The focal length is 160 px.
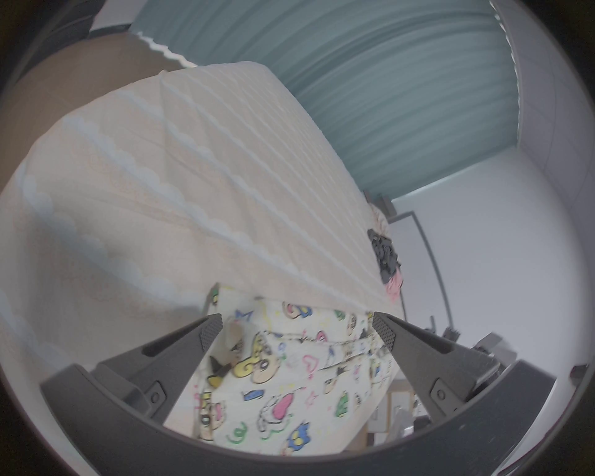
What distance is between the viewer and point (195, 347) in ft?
0.197

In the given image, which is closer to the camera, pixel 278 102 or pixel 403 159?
pixel 278 102

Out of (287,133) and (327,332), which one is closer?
(327,332)

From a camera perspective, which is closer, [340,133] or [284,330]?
[284,330]

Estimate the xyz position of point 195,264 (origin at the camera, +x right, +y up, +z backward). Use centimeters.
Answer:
(-8.9, -2.3, -12.7)

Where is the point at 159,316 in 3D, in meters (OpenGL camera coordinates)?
(-0.100, -0.058, -0.088)

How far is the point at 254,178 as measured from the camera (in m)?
0.234

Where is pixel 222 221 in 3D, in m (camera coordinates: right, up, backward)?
(-0.081, 0.019, -0.165)

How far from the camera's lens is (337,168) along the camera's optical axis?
34.29 inches

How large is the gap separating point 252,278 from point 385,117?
5.535 feet

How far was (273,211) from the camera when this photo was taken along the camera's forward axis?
24.4cm

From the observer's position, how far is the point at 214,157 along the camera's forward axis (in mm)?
182

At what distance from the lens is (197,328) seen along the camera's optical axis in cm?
6.5

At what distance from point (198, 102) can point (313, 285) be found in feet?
1.168

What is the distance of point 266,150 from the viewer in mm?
295

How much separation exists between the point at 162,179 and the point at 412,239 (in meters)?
2.025

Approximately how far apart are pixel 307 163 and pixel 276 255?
0.347 metres

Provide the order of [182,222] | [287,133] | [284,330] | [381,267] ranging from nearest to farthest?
[182,222]
[284,330]
[287,133]
[381,267]

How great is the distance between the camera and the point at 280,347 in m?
0.151

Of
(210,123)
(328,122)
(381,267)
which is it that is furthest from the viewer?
(328,122)

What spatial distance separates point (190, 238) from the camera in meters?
0.131

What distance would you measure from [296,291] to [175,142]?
0.245 metres

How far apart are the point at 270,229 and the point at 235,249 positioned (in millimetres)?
68
